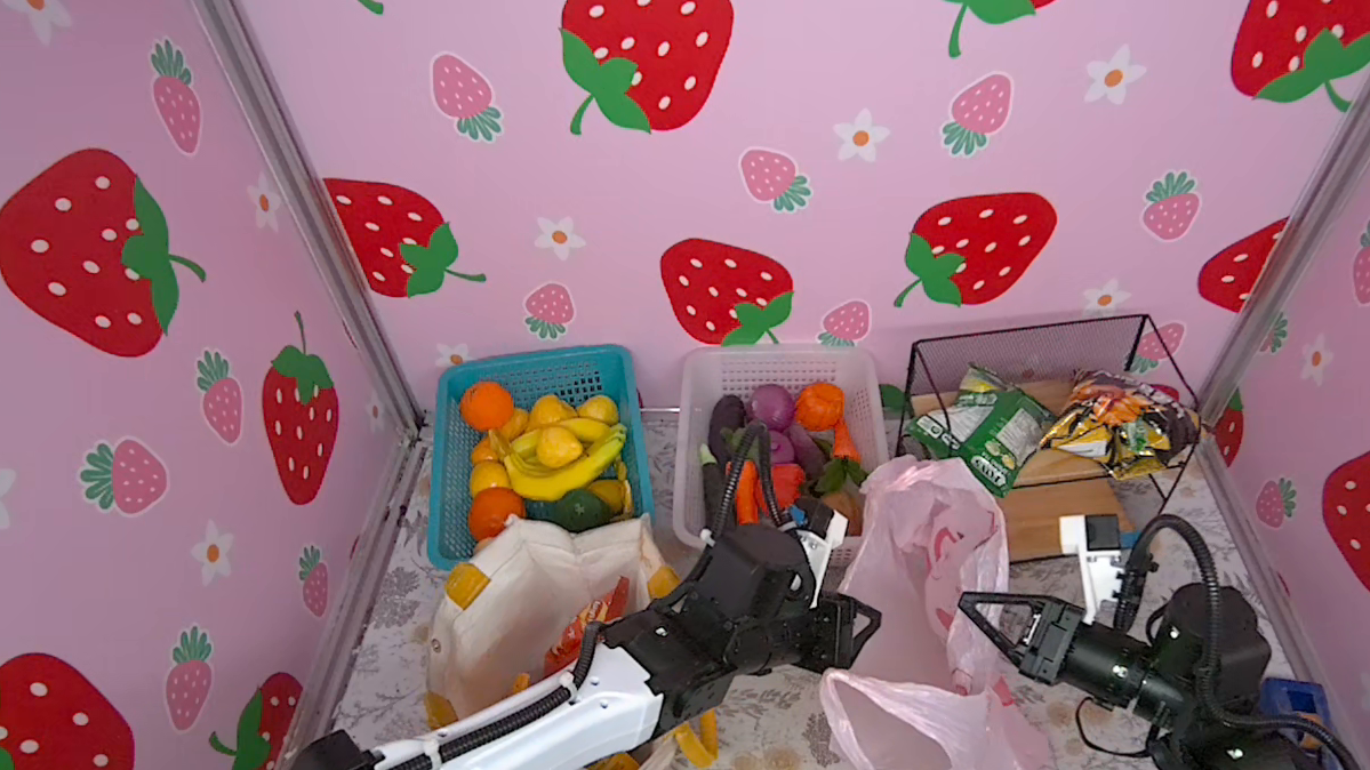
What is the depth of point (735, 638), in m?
0.616
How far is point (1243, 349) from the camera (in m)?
1.155
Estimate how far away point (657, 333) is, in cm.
117.5
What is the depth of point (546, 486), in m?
1.082
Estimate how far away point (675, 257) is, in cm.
110.6
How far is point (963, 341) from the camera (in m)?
0.992
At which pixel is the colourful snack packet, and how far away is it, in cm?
(1131, 426), 92.3 cm
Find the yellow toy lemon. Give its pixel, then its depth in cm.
(558, 448), 108.5 cm
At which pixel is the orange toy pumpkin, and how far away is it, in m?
(820, 406), 1.167 m
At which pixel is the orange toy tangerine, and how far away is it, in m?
(488, 406), 1.148 m
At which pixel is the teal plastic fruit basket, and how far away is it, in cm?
(581, 374), 120.7 cm
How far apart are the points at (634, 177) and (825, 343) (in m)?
0.352
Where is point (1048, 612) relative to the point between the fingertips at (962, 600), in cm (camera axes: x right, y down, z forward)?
5.8, 0.4, -5.3
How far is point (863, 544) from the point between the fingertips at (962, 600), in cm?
10.1
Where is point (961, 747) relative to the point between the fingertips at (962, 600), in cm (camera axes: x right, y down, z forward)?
-2.5, 9.9, -10.2
